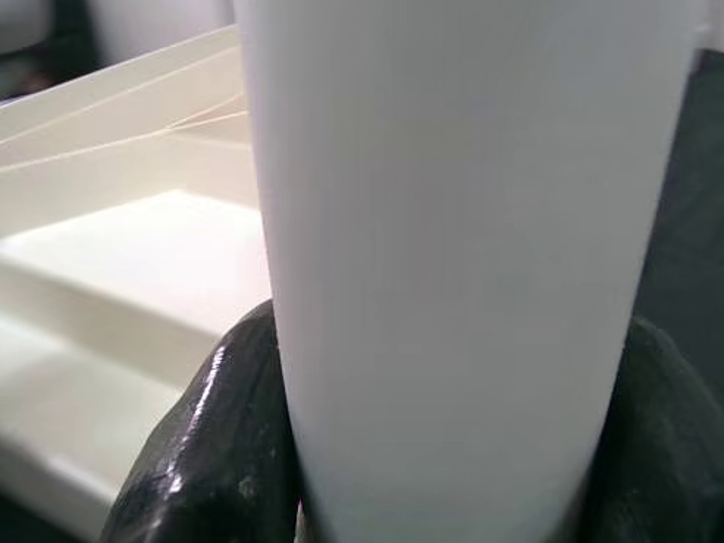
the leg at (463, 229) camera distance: 51 millimetres.
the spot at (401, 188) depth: 51 millimetres.
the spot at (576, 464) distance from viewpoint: 63 millimetres.
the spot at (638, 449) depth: 61 millimetres.
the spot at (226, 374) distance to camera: 66 millimetres.
